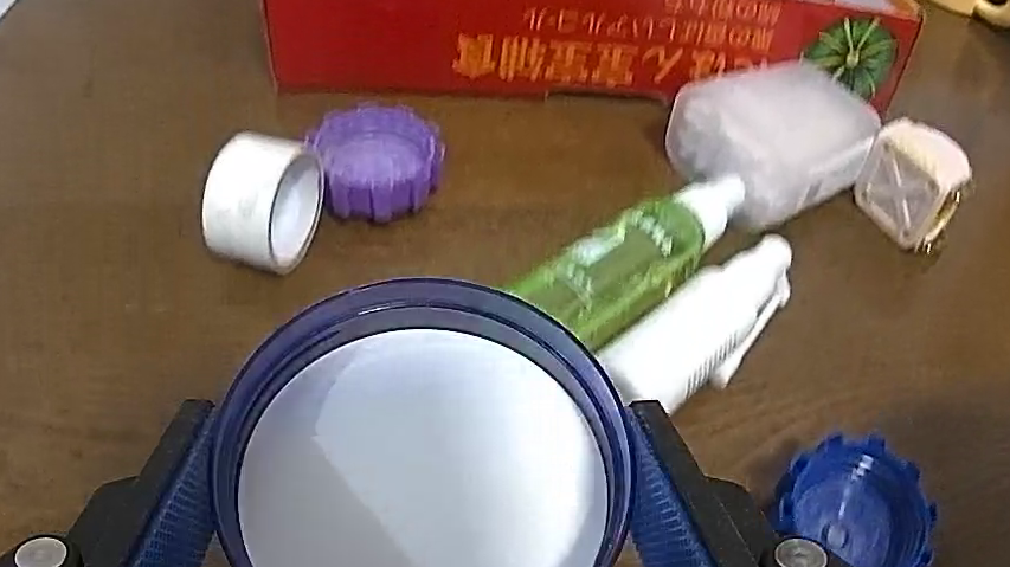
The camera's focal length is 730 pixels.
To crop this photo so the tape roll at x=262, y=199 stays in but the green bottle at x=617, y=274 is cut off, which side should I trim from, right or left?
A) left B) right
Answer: B
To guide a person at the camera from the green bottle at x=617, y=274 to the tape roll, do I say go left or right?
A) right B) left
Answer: B
